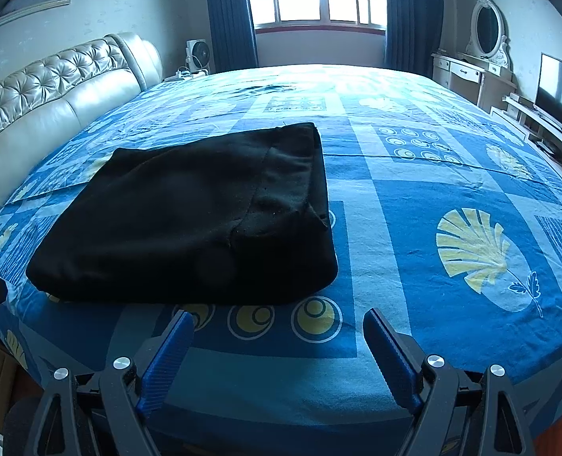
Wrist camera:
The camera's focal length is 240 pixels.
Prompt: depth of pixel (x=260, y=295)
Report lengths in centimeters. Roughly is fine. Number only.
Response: 16

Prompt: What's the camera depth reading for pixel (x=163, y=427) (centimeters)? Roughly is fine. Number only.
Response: 10

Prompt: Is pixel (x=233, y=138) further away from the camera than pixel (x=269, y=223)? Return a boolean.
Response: true

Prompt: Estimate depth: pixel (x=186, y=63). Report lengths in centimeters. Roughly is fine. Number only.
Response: 199

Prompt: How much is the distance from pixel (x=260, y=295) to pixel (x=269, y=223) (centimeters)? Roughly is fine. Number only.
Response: 5

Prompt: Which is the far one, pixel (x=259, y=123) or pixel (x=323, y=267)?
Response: pixel (x=259, y=123)

